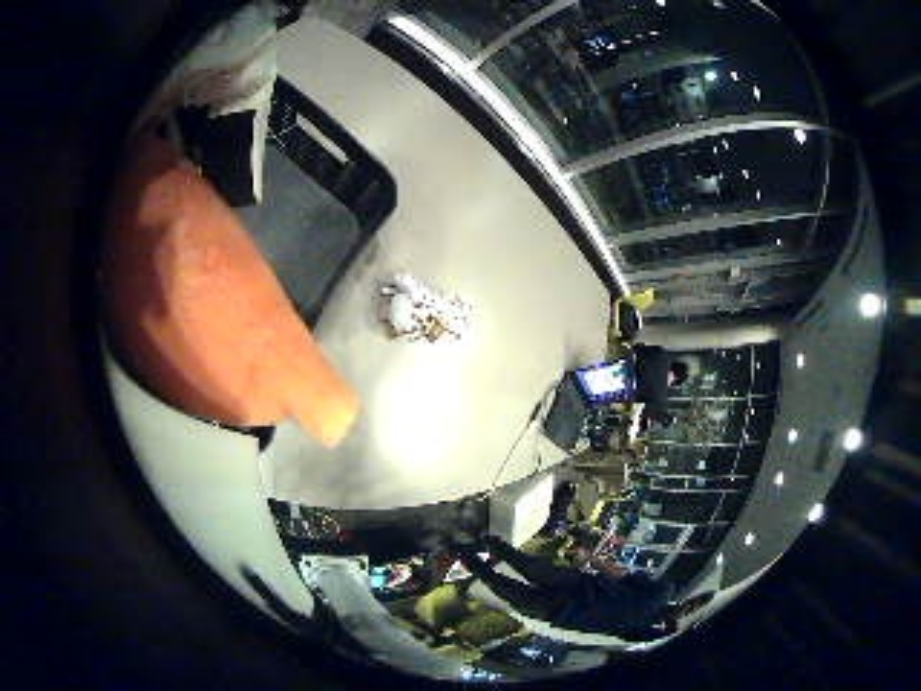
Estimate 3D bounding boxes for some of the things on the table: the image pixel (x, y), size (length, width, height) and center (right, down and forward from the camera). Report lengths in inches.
1. crumpled white plastic wrapper: [413, 309]; [5.0, 3.6, 3.9]; [-2.4, -2.2, 14.1] in

